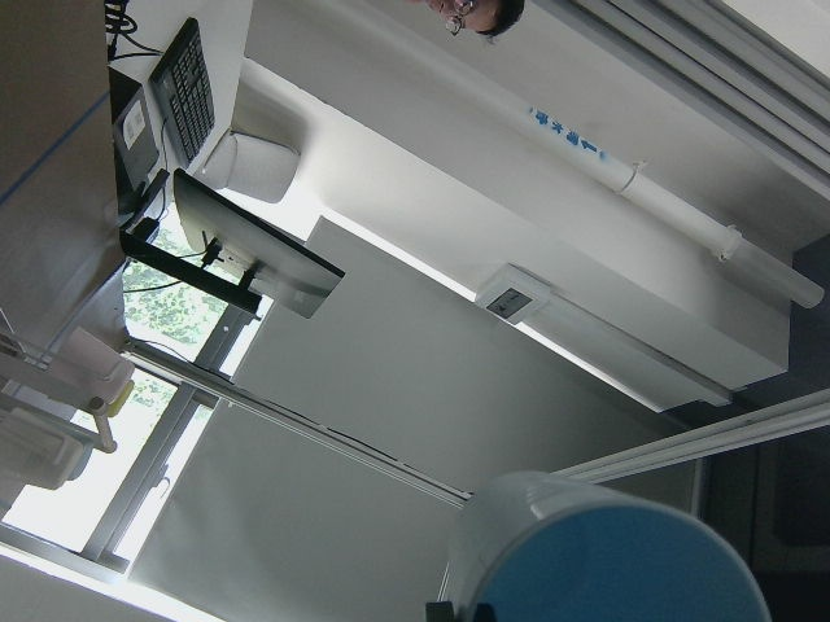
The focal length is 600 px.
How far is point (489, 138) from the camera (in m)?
2.469
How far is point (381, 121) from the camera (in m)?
2.326
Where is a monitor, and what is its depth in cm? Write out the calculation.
Pixel: (261, 253)
Endpoints: (176, 205), (327, 296)
Apparent span = sqrt((327 - 176)**2 + (296 - 205)**2) = 176 px
Actual span ~ 31.2 cm
Distance from the camera = focal length * actual span / apparent span = 600 * 31.2 / 176 = 106.4 cm
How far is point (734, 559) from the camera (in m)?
0.186
